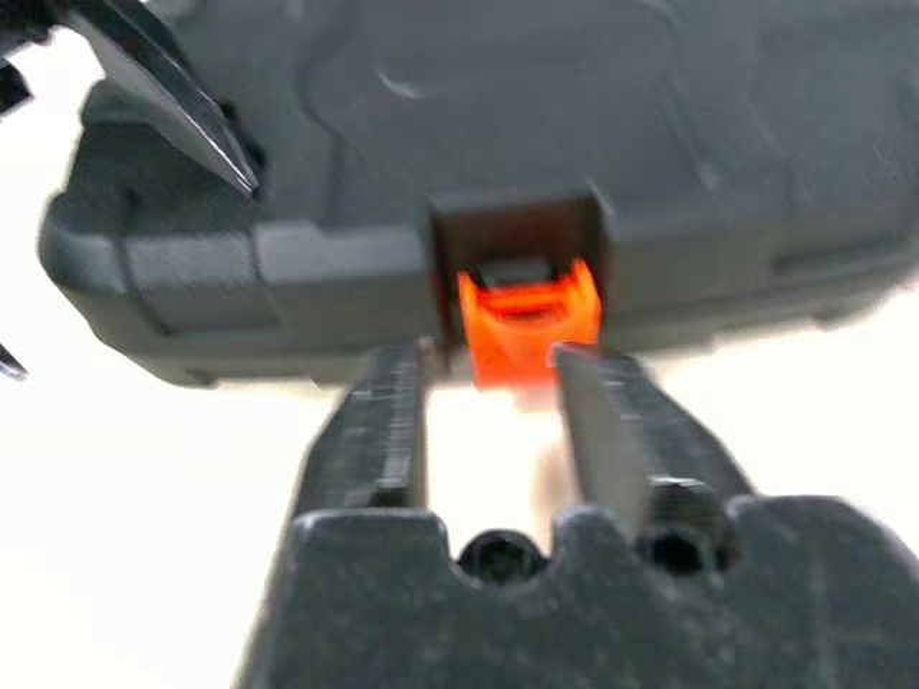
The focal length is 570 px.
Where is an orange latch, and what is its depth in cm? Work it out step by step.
Pixel: (527, 319)
Edge pixels: (466, 334), (599, 318)
Size in pixels = √((599 - 466)² + (334 - 318)²) = 134 px
Physical size ≈ 3.2 cm
Distance = focal length · physical size / size in pixels = 570 · 3.2 / 134 = 13.6 cm
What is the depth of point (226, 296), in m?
0.13
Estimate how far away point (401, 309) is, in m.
0.13
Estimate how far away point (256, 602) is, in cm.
13.5
